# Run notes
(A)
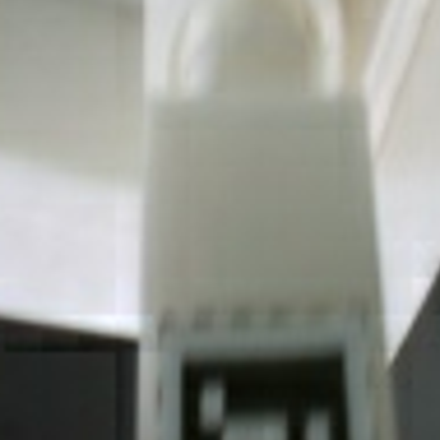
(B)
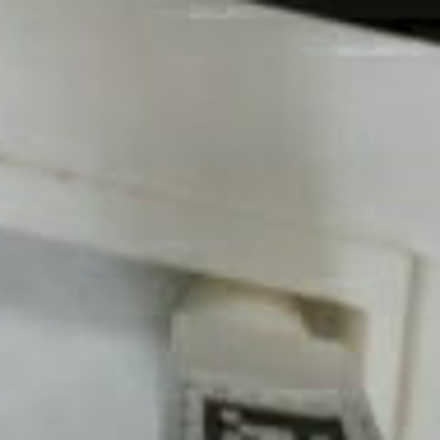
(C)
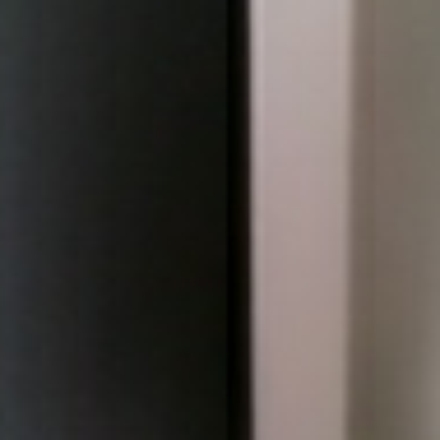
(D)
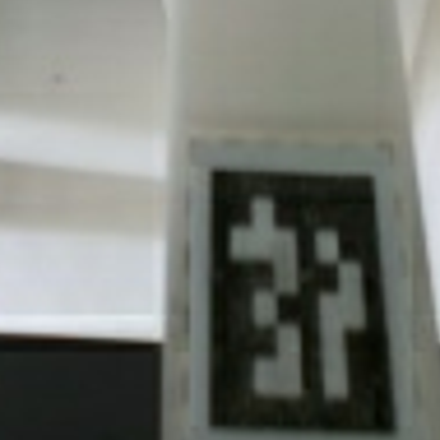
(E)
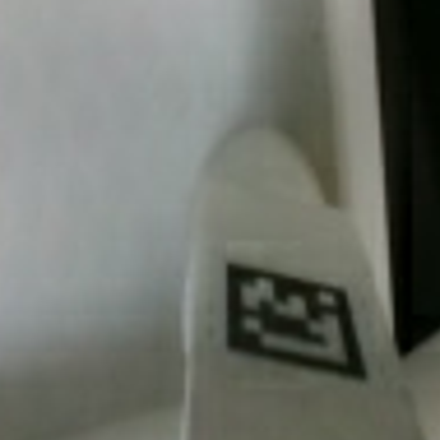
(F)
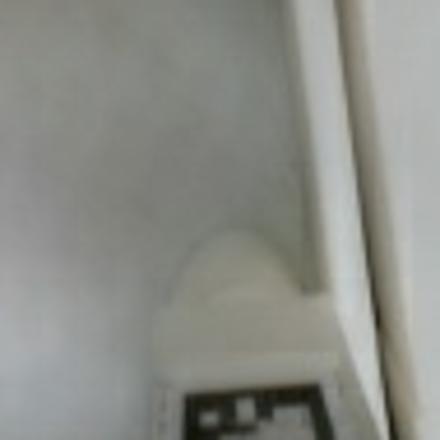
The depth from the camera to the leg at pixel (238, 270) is 150 mm.
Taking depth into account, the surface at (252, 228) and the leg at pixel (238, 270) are 7 mm apart.
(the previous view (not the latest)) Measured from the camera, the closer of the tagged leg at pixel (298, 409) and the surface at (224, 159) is the tagged leg at pixel (298, 409).
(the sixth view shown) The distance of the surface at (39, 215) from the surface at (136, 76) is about 26 mm.
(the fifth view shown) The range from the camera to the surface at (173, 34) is 162 mm.
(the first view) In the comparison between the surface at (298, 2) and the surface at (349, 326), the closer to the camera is the surface at (349, 326).
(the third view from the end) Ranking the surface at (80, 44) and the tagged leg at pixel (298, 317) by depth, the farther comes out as the surface at (80, 44).
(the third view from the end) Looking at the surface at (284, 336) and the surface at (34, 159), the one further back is the surface at (34, 159).
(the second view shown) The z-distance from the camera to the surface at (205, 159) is 125 mm.
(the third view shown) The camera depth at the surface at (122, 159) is 99 mm.
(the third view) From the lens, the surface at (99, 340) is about 101 mm away.
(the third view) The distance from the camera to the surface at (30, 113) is 98 mm.
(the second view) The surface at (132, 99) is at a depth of 123 mm.
